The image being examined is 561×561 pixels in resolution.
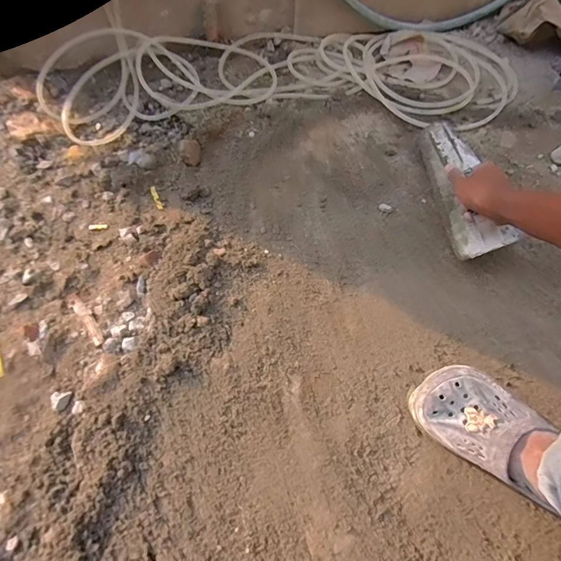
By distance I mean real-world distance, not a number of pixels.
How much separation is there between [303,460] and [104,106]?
829 millimetres

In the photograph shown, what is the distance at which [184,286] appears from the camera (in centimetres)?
60.7

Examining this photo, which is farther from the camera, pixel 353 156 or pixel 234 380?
pixel 353 156

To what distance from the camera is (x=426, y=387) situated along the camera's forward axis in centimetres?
49.3

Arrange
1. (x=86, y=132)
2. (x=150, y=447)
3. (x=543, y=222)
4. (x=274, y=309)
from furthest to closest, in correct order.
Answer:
(x=86, y=132) → (x=274, y=309) → (x=150, y=447) → (x=543, y=222)

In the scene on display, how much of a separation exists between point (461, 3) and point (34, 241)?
43.10 inches

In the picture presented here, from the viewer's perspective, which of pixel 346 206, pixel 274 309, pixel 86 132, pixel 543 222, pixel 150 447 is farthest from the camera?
pixel 86 132

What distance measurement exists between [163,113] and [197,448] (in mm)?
680

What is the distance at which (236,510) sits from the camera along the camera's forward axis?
0.477 metres

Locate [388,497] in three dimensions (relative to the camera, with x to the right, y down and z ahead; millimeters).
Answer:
(140, 282, 484)

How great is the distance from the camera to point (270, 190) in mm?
721

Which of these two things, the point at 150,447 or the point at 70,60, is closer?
the point at 150,447

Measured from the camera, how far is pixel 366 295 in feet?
2.020

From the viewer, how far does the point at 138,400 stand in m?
0.535

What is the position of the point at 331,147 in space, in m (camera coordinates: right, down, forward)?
(0.105, -0.275, 0.772)

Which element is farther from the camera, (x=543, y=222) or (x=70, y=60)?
(x=70, y=60)

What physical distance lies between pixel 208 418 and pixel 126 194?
1.459 ft

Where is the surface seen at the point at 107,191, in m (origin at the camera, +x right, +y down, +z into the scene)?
(-0.331, -0.169, 0.714)

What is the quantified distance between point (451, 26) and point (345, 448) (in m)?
0.969

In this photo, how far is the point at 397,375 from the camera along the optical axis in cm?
55.7

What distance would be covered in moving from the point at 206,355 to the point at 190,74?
2.037 ft

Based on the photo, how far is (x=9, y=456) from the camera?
51.4cm

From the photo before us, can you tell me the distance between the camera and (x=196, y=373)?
1.830 ft
